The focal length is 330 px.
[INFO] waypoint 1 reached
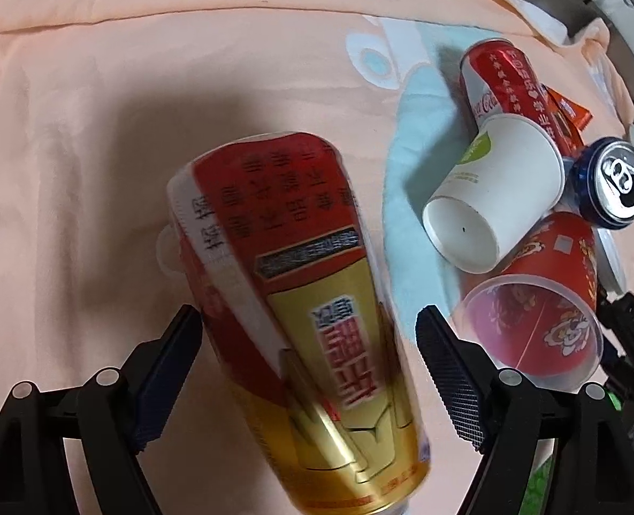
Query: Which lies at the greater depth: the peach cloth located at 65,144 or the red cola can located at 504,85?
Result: The red cola can.
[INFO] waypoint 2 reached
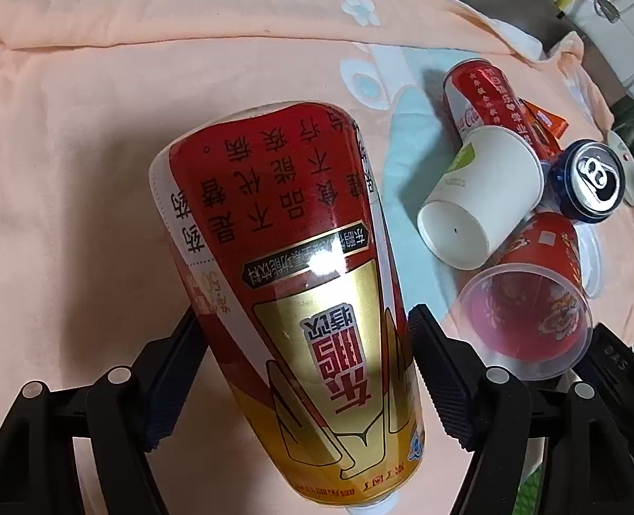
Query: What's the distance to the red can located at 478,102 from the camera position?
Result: 20.9 cm.
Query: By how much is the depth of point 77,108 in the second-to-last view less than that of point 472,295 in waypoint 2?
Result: 7.3 cm.
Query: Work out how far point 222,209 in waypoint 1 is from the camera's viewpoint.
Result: 9.2 cm.
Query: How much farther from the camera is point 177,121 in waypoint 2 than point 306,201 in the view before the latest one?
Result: 7.5 cm.
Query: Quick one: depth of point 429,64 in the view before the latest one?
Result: 22.4 cm.
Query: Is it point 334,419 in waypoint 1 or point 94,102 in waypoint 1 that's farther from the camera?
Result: Point 94,102 in waypoint 1.
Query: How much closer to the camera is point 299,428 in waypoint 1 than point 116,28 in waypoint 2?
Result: 6.5 cm.
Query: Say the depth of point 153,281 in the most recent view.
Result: 14.7 cm.
